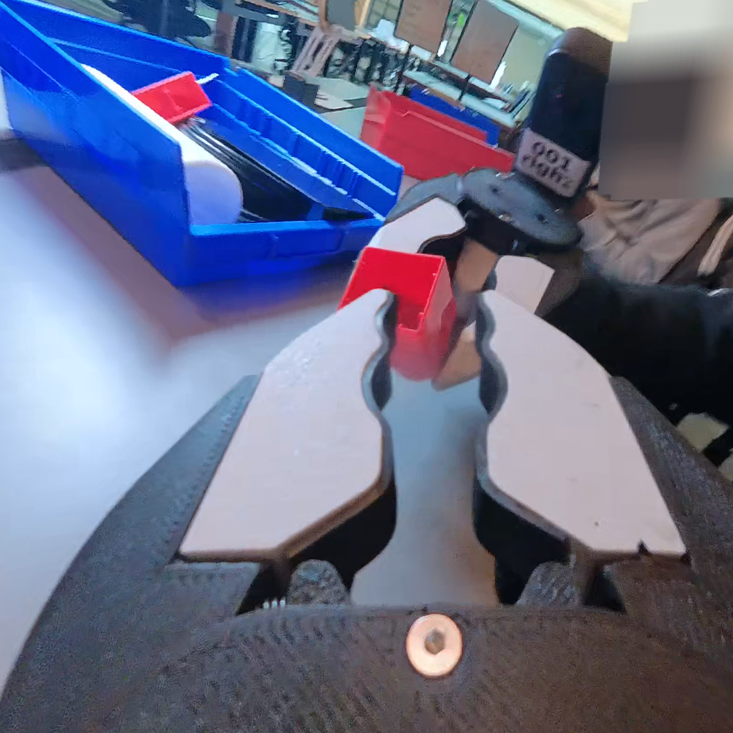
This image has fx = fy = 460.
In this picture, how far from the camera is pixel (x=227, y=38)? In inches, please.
176.0in.

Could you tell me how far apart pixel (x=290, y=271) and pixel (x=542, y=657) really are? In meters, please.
0.377m.

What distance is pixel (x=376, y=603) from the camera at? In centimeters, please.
21.2cm.

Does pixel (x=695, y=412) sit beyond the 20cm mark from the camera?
Yes.

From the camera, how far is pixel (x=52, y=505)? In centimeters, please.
20.9cm.

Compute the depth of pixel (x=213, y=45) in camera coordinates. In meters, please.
4.556m.

